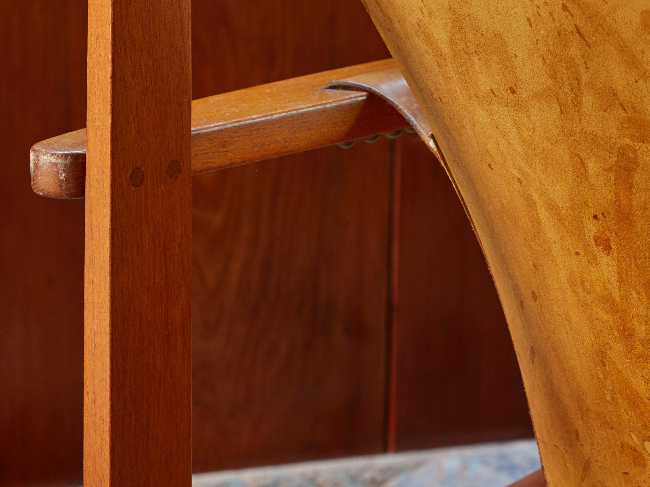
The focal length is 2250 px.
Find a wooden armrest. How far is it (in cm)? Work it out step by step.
Location: (247, 125)
Opposite edges: (30, 172), (408, 91)
Apparent span = √((408 - 30)² + (172 - 91)²) = 387 px
True span ≈ 21.8 cm
Depth = focal length × true span / apparent span = 2250 × 21.8 / 387 = 126.7 cm
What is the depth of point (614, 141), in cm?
105.8
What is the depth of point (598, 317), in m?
1.111
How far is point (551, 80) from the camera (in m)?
1.063
